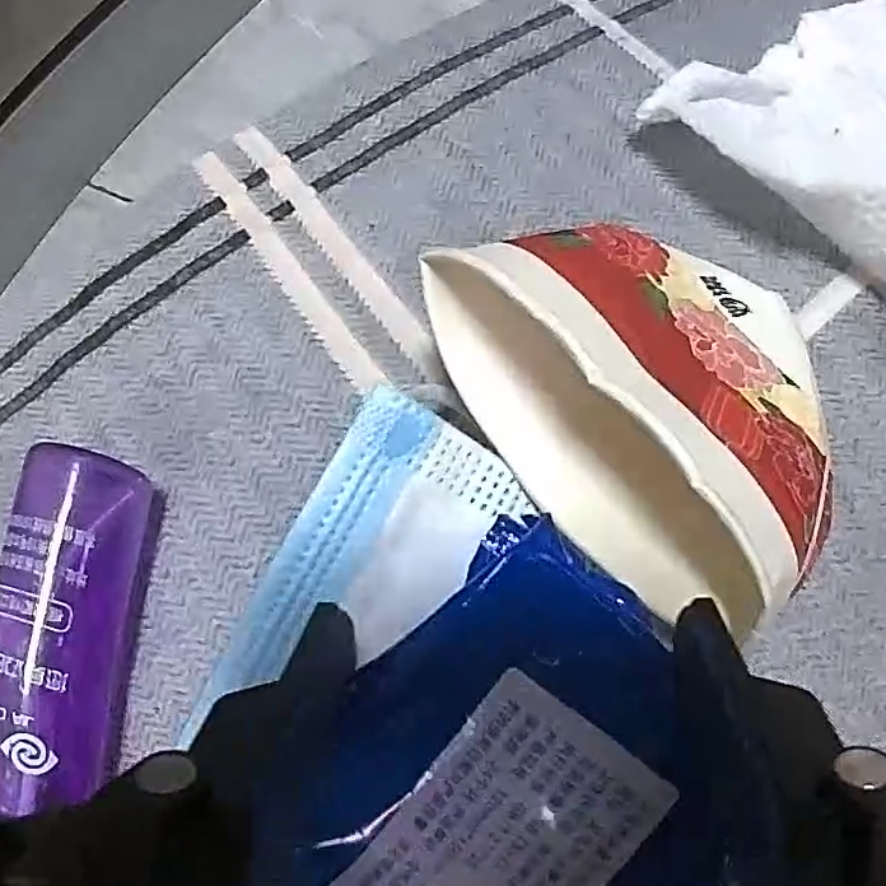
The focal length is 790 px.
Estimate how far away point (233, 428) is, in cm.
18.5
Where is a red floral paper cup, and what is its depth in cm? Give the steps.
Location: (647, 388)
Edges: (498, 242), (810, 554)
Size in the image = sqrt((810 - 498)^2 + (554 - 242)^2) = 441 px
True size ≈ 8.4 cm
Depth = focal length * true size / size in the image = 790 * 8.4 / 441 = 15.0 cm
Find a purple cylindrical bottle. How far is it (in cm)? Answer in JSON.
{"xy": [61, 630], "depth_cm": 14.1}
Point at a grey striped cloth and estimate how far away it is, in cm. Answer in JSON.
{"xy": [163, 363], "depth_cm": 19.1}
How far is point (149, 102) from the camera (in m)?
0.523
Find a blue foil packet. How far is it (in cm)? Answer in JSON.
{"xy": [494, 821], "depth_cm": 11.4}
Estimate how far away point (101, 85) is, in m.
0.466
